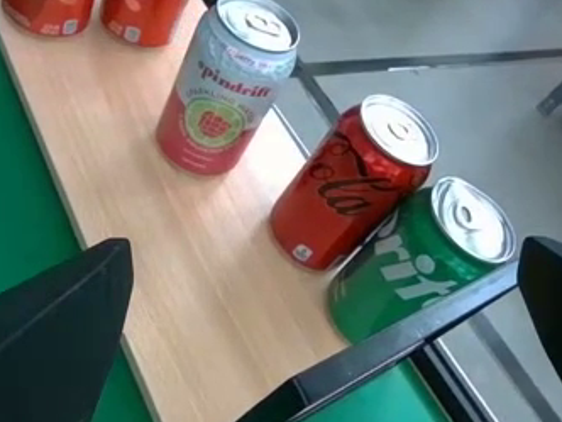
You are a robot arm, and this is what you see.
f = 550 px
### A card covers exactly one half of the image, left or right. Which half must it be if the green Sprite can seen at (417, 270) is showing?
left

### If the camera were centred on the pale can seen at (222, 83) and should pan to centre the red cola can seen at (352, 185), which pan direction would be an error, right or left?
left

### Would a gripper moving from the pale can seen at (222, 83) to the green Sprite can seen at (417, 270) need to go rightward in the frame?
yes

